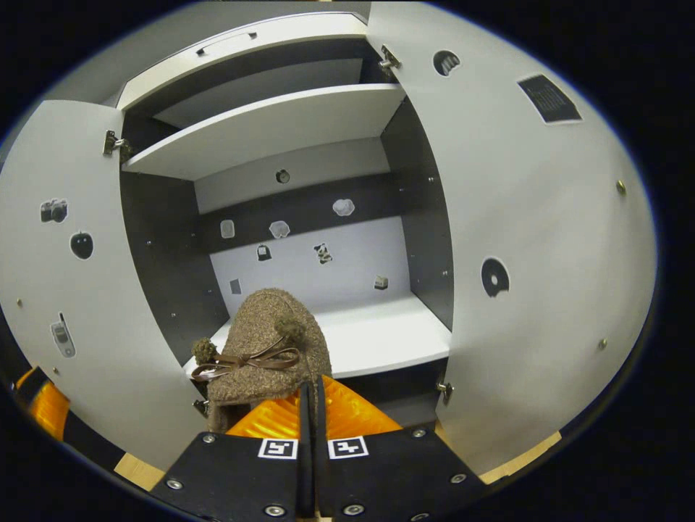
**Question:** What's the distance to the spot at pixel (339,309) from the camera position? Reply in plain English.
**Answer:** Measured from the camera, the spot at pixel (339,309) is 55.1 centimeters away.

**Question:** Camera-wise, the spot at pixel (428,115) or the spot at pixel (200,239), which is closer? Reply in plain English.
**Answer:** The spot at pixel (428,115) and the spot at pixel (200,239) differ in depth, and the closer of them is the spot at pixel (428,115).

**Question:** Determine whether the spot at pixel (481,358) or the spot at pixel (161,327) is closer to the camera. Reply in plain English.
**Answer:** Of the spot at pixel (481,358) and the spot at pixel (161,327), the shallower in depth is the spot at pixel (481,358).

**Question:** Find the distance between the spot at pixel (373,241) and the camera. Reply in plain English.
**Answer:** The image puts the spot at pixel (373,241) at a depth of 55.9 centimeters.

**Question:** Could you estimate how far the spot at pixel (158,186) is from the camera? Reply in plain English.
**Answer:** The spot at pixel (158,186) is at a depth of 35.2 centimeters.

